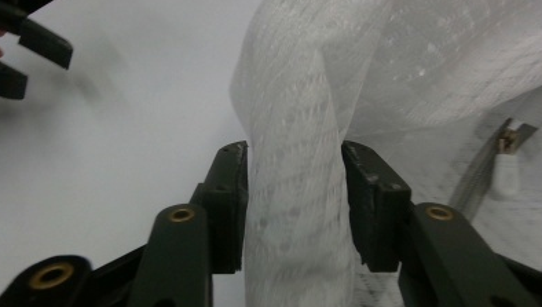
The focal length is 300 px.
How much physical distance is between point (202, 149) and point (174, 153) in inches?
0.91

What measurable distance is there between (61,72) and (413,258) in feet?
1.266

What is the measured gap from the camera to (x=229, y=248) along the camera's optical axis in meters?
0.075

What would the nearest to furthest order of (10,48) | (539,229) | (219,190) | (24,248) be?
1. (219,190)
2. (539,229)
3. (24,248)
4. (10,48)

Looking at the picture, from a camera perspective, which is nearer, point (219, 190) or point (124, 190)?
point (219, 190)

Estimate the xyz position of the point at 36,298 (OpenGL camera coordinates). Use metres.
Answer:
(-0.040, -0.025, -0.051)

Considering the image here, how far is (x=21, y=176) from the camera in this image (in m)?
0.250

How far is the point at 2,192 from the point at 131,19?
0.729ft

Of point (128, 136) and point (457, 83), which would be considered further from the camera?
point (128, 136)

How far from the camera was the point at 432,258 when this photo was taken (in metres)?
0.058

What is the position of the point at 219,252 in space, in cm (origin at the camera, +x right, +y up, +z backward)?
(-1.3, -2.5, -7.6)

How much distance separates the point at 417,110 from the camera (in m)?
0.171

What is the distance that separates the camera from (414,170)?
0.167 meters

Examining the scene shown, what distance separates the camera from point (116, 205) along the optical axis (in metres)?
0.210

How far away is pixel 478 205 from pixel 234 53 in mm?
217

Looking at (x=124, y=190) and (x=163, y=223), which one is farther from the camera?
(x=124, y=190)

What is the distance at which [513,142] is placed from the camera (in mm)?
162

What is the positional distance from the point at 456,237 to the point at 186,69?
0.847ft

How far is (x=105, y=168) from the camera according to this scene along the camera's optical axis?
0.232m

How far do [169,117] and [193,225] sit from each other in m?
0.195

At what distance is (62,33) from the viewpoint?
1.236 ft

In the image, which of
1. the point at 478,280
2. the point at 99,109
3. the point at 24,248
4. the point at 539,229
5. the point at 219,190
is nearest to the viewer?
the point at 478,280

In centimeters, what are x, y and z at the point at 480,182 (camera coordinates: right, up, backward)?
(11.1, -1.5, -15.4)
